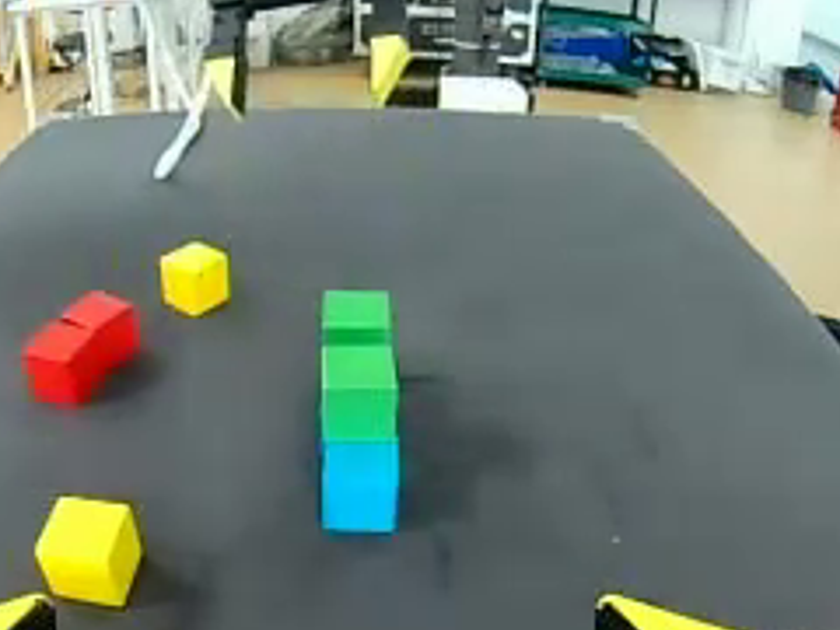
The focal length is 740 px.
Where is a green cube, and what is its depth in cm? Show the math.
Pixel: (355, 372)
Edges: (360, 348), (360, 439)
Apparent span = 439 − 348 = 91 px
True span ≈ 3.7 cm
Distance = focal length × true span / apparent span = 740 × 3.7 / 91 = 30.1 cm
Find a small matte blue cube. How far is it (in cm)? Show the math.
Pixel: (355, 470)
Edges: (360, 442), (360, 530)
Apparent span = 530 − 442 = 88 px
True span ≈ 3.7 cm
Distance = focal length × true span / apparent span = 740 × 3.7 / 88 = 31.1 cm
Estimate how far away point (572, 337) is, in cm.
43.0
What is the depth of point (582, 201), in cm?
59.8
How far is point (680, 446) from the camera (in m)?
0.35
